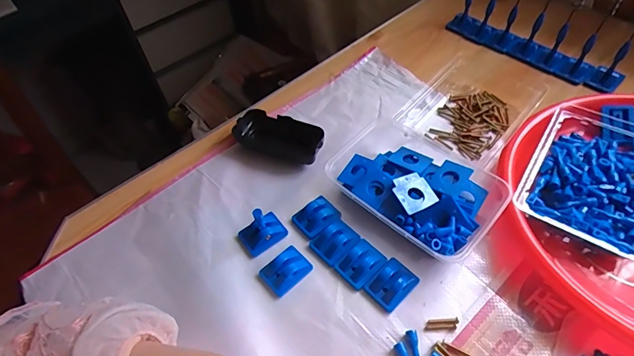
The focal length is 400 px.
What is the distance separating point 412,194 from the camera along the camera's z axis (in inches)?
16.11

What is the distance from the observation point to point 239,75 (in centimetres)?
124.5

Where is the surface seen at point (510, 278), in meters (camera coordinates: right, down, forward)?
(0.182, 0.095, 0.383)

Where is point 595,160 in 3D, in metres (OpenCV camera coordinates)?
(0.289, -0.019, 0.422)

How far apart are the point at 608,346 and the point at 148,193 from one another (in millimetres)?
475

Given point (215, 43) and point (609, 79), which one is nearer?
point (609, 79)

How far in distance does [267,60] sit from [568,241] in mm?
1045

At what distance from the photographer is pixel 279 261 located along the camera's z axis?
0.39 meters

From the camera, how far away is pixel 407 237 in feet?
1.23

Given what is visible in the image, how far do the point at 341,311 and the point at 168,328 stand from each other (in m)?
0.15

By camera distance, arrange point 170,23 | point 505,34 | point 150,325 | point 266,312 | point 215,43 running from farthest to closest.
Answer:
1. point 215,43
2. point 170,23
3. point 505,34
4. point 266,312
5. point 150,325

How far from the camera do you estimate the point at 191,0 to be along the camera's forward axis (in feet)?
3.85

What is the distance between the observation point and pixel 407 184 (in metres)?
0.41

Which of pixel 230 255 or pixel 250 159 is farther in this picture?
pixel 250 159

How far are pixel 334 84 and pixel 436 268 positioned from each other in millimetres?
299

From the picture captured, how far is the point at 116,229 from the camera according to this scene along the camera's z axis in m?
0.44

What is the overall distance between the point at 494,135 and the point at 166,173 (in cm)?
40.5

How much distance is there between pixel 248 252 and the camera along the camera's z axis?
0.41 metres

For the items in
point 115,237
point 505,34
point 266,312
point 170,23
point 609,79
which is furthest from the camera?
point 170,23

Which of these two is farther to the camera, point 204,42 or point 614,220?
point 204,42

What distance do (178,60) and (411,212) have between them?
1.05 metres

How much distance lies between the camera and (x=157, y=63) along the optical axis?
4.063ft

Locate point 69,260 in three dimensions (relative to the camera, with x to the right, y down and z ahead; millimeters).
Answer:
(-265, 88, 417)
